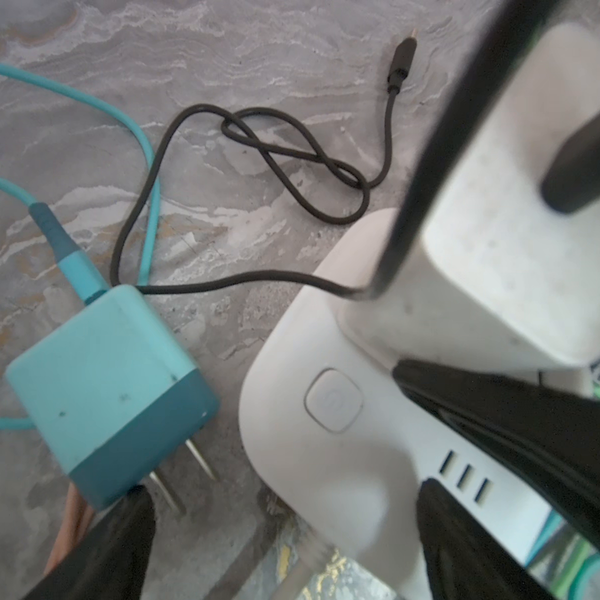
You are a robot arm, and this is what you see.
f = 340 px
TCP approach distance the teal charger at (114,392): 1.0 centimetres
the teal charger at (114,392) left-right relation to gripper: Left
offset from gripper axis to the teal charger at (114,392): 4.4 centimetres to the left, then 2.8 centimetres up
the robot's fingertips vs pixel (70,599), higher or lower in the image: Higher
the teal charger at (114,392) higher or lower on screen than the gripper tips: Higher
